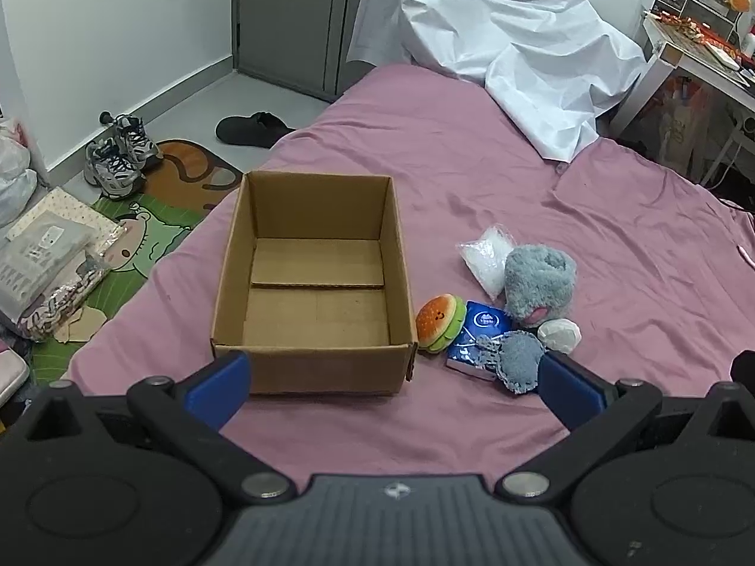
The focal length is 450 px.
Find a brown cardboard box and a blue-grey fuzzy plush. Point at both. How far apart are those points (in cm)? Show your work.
Brown cardboard box: at (312, 290), depth ≈ 44.5 cm
Blue-grey fuzzy plush: at (538, 274), depth ≈ 41.1 cm
Offset in the image plane ≈ 22.1 cm
Depth offset = 44.5 - 41.1 = 3.4 cm
Distance = √(offset in the image plane² + depth offset²) = √(22.1² + 3.4²) = 22.4 cm
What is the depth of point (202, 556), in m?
0.042
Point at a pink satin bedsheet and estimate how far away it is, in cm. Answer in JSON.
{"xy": [668, 301], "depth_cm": 48.2}
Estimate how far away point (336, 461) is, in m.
0.335
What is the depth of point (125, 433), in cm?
7.5
